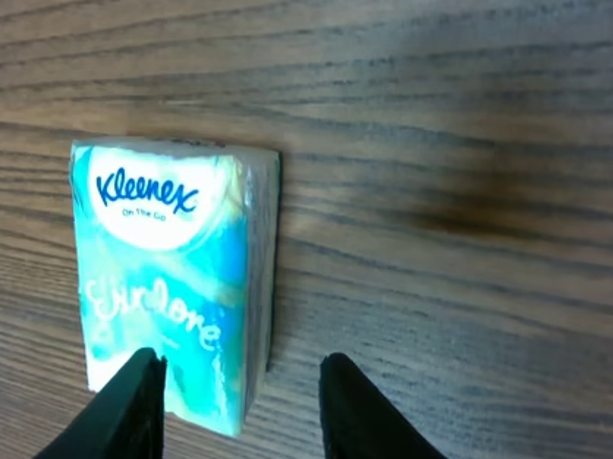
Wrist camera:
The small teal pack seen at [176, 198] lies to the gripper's left.
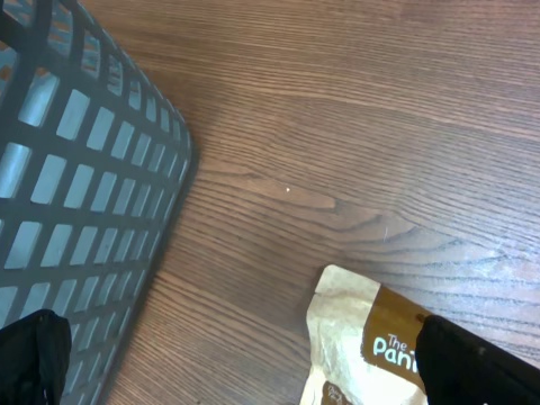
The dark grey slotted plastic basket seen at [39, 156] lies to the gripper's left.
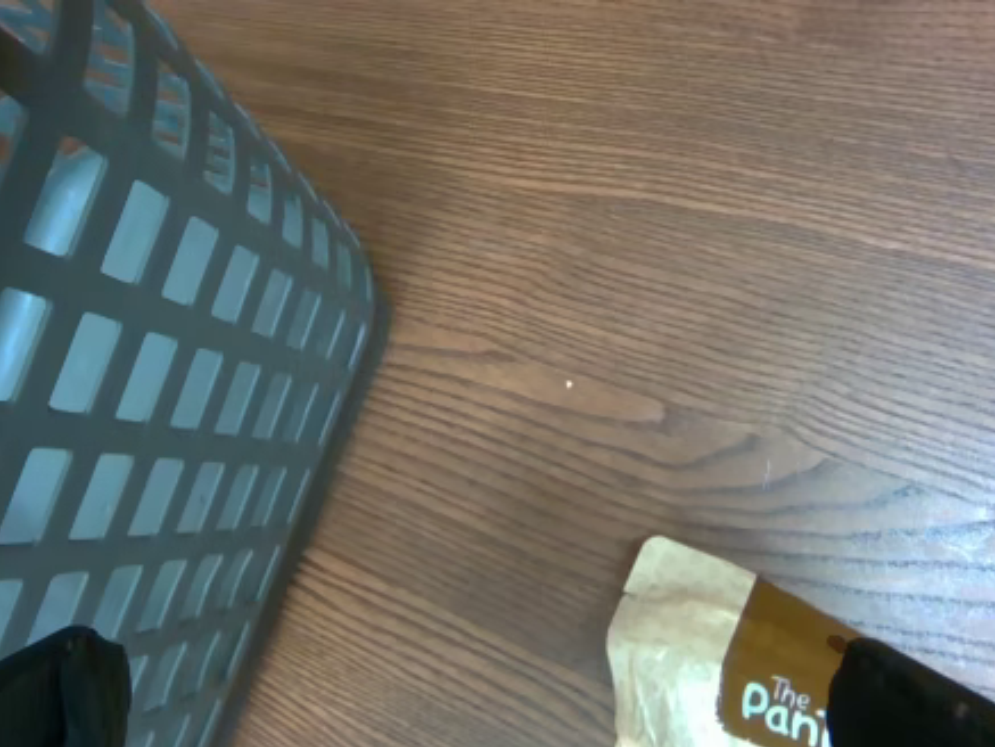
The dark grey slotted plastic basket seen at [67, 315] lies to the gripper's left.
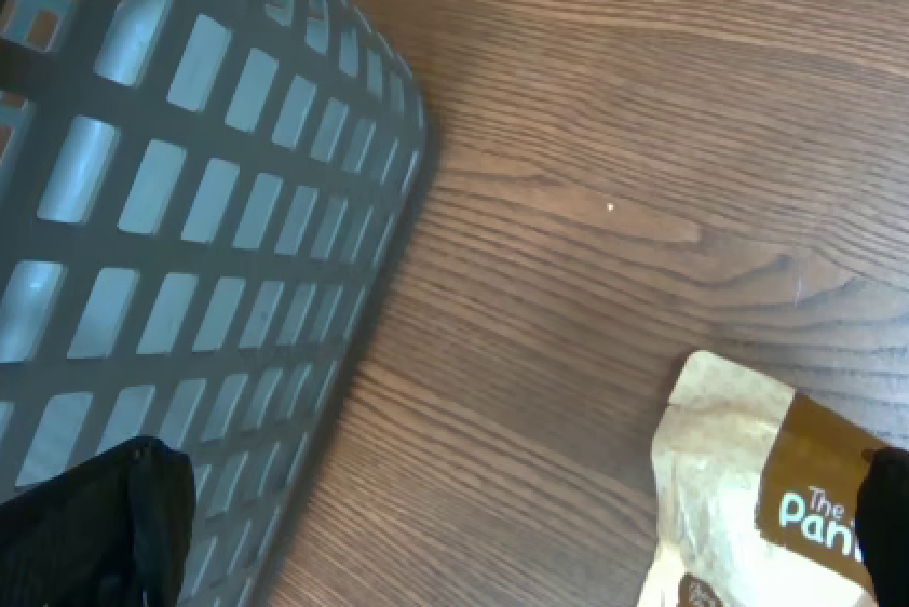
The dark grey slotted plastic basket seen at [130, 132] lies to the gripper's left.
